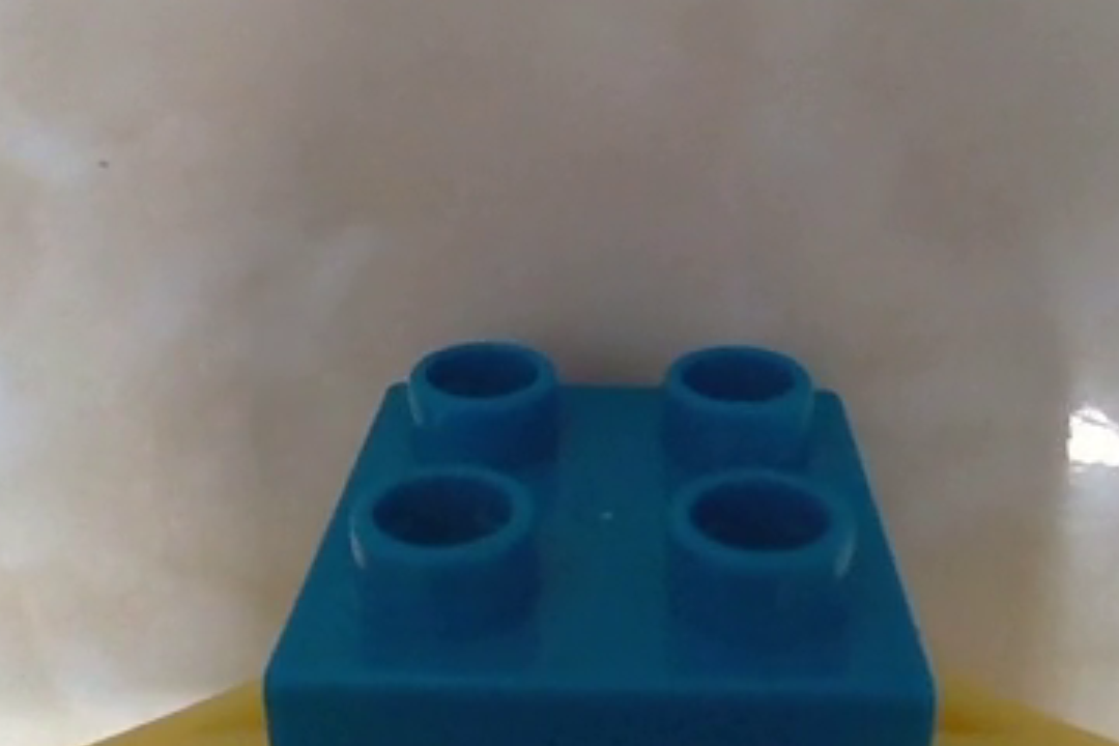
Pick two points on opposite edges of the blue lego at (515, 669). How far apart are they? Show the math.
Actual size: about 3.2 cm
Endpoints: (268, 669), (927, 669)
Size in the image = 927 - 268 = 659 px
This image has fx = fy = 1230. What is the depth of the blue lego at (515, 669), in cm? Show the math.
Depth = focal length * actual size / size in the image = 1230 * 3.2 / 659 = 6.0 cm
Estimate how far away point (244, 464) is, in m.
0.093
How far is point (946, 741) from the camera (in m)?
0.076
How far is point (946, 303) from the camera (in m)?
0.084
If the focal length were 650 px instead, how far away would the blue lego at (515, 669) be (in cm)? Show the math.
Depth = focal length * actual size / size in the image = 650 * 3.2 / 659 = 3.2 cm
